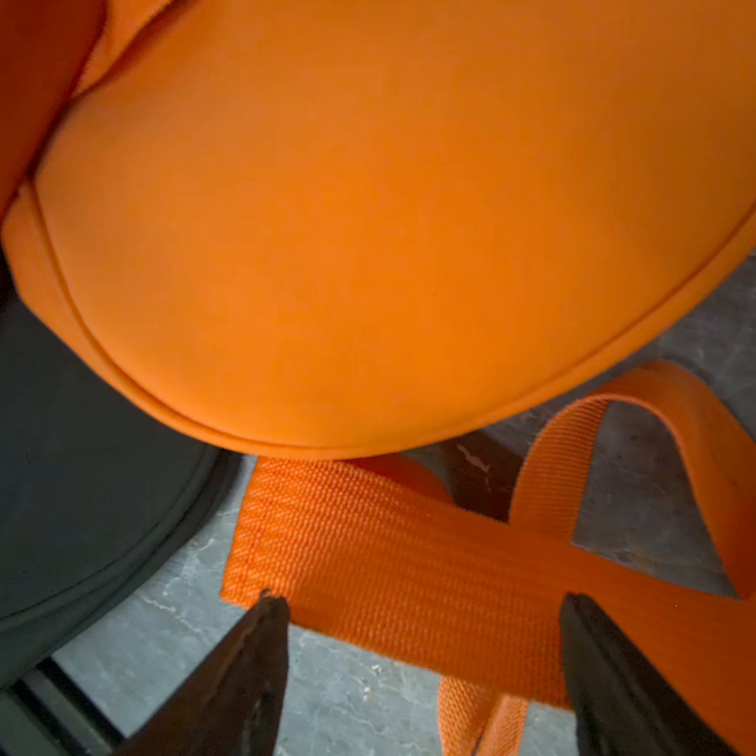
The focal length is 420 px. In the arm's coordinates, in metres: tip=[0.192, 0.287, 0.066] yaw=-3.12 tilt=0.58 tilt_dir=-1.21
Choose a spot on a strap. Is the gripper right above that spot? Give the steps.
Strap: pixel (398, 573)
Spot straight below the gripper: (431, 611)
Error right in the picture ~ -0.008 m
Error up in the picture ~ 0.007 m
Picture right, in the arm's axes = (cos(yaw), sin(yaw)) = (cos(-3.12), sin(-3.12)) = (-1.000, -0.022)
Picture up, in the arm's axes = (-sin(yaw), cos(yaw)) = (0.022, -1.000)
Move = error right * picture right + error up * picture up = -0.008 * (-1.000, -0.022) + 0.007 * (0.022, -1.000) = (0.008, -0.007) m
New position = tip + move = (0.192, 0.287) + (0.008, -0.007) = (0.200, 0.280) m
Distance to move = sqrt(0.008**2 + (-0.007)**2) = 0.011 m
Lined up (within 0.02 m)? 0.011 < 0.02, so yes
